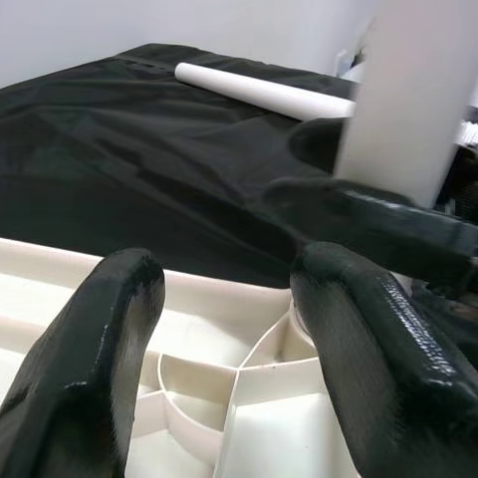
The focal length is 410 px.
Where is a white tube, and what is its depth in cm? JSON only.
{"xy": [304, 105], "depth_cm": 51.9}
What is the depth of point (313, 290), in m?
0.087
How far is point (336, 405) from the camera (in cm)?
7.7
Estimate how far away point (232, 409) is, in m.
0.186
